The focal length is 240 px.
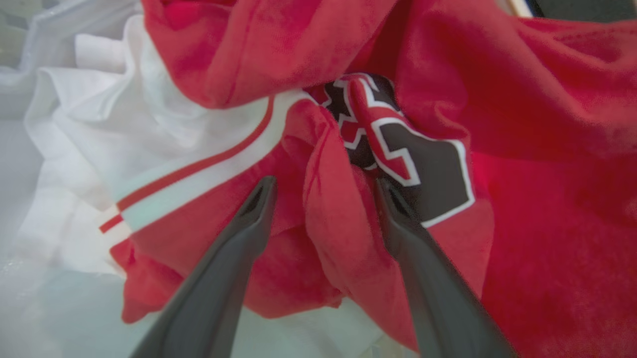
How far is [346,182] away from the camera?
3.26 inches

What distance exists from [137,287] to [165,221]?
0.137 feet

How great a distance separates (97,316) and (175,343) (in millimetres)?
113

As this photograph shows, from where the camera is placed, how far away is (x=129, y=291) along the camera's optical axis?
9.9cm

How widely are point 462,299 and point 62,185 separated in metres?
0.17

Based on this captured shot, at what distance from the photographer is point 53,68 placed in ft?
0.28

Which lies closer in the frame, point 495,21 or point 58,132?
point 495,21

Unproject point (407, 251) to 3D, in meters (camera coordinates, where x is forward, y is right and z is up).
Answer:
(0.073, 0.027, -0.025)

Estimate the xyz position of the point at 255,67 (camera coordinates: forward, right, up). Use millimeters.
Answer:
(73, -19, 31)

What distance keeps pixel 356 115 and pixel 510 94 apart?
0.06 meters

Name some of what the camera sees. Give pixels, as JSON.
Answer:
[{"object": "clothing", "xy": [523, 148]}]

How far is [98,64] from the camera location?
0.310 feet

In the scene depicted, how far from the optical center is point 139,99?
8.7 centimetres

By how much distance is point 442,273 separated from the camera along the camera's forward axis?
6.3 cm

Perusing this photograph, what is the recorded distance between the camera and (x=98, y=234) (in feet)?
0.40

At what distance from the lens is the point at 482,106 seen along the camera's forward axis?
0.10 metres
